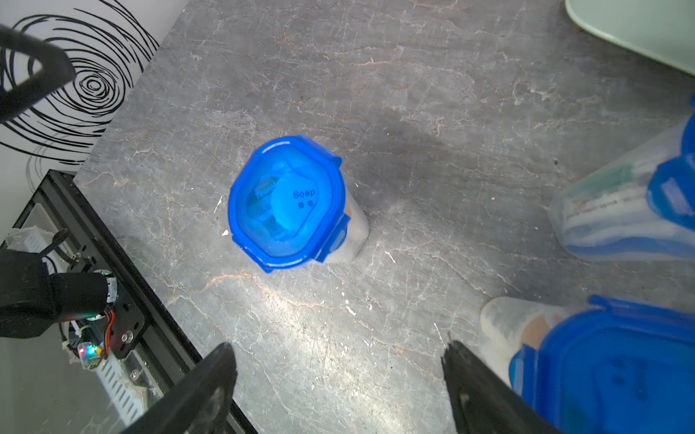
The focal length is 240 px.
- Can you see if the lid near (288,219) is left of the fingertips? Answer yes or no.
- Yes.
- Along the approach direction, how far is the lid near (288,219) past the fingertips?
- 0.079 meters.
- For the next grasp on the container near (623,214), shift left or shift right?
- Right.
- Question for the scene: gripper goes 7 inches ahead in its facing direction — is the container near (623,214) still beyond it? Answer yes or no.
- No.
